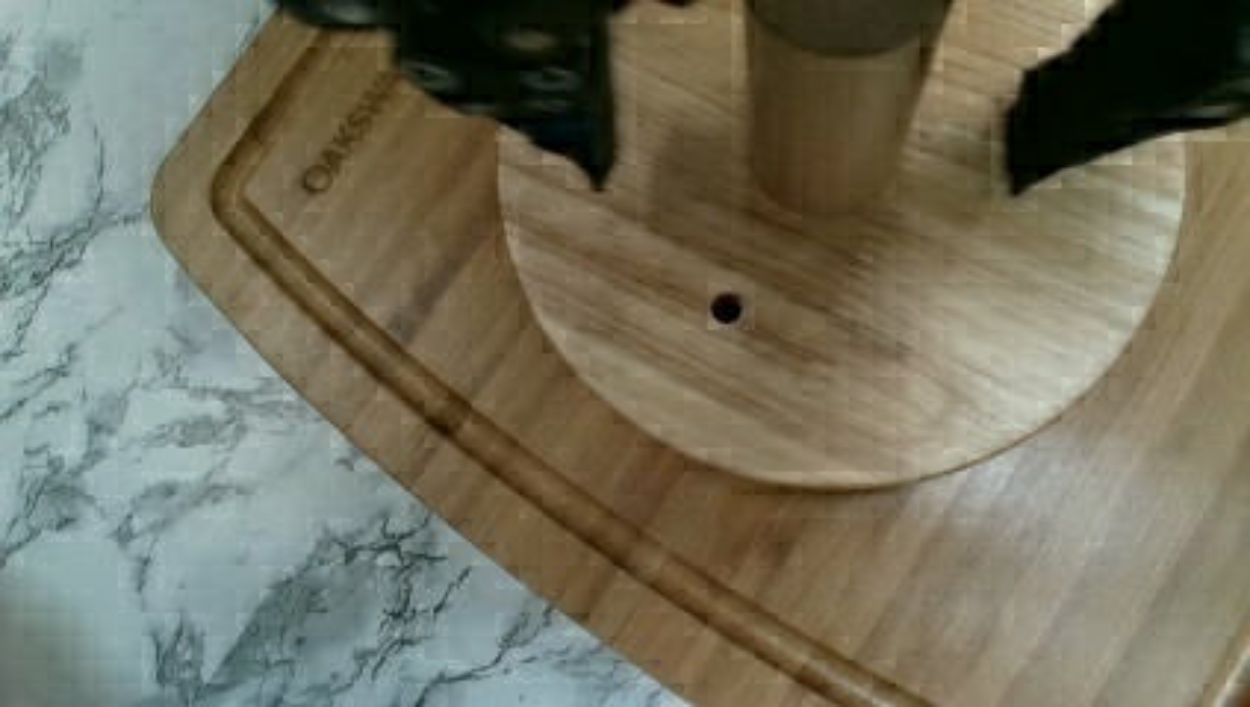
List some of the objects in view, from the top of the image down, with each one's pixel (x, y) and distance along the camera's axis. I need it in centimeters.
- wooden cutting board: [346, 222], 23.0 cm
- round wooden paper towel holder: [806, 257], 18.9 cm

